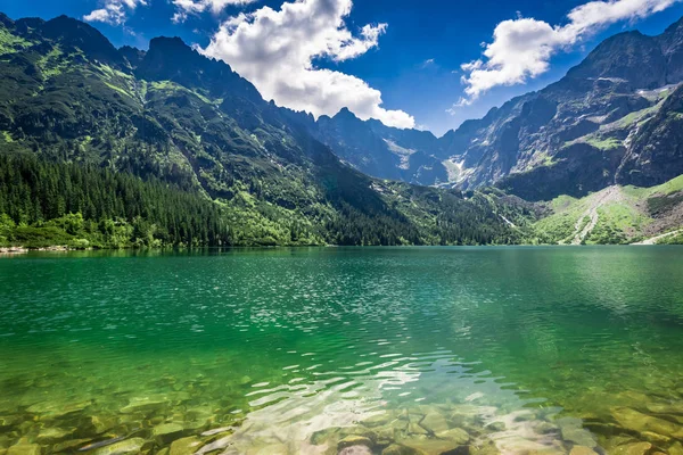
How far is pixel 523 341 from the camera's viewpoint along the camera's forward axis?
30.8 meters

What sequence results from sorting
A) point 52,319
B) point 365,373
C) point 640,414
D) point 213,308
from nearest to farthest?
point 640,414, point 365,373, point 52,319, point 213,308

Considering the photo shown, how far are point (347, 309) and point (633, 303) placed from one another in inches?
1492

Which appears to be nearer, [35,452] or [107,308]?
[35,452]

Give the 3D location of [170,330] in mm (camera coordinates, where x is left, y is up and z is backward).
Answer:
(15690, -9435, -33875)

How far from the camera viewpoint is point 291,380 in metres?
21.6

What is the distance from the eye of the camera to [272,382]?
21188 millimetres

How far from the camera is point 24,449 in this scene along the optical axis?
13367mm

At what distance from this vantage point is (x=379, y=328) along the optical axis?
3528cm

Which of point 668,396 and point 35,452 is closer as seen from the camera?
point 35,452

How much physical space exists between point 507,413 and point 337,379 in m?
9.24

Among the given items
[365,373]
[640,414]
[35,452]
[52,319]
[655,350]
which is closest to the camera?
[35,452]

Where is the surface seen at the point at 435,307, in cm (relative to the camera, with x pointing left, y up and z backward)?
(-1173, -1003, -4622)

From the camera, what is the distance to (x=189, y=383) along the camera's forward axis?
2084 cm

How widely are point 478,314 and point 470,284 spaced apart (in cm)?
2789

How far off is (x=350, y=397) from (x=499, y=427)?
7.11m

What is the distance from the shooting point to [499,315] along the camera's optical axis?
41750 millimetres

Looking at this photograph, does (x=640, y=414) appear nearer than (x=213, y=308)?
Yes

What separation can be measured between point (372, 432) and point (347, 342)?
15.3 metres

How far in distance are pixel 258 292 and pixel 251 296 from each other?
11.1 ft

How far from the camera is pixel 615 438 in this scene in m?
14.6

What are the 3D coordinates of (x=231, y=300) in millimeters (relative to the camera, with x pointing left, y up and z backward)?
(14988, -10018, -50469)

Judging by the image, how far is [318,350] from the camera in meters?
28.0
